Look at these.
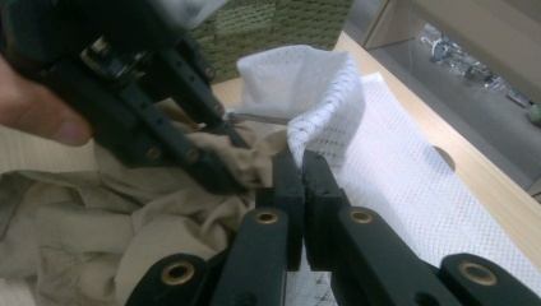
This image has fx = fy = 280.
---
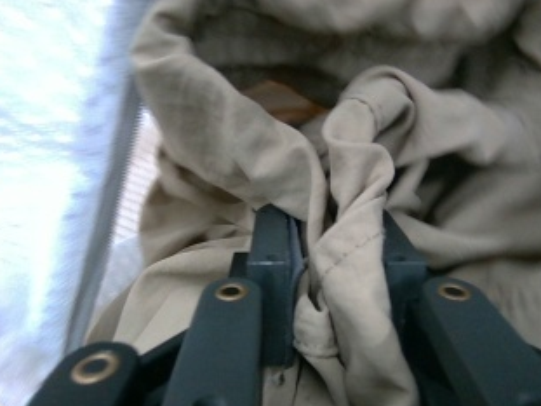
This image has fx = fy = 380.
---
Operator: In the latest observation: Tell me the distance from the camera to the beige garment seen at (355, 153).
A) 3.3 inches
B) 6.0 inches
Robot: A
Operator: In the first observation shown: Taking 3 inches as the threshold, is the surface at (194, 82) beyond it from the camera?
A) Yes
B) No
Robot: A
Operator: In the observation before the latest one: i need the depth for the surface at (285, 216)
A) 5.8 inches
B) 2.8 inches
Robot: B
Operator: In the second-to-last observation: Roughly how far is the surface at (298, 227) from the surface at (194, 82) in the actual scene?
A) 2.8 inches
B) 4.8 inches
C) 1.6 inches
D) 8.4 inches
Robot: B
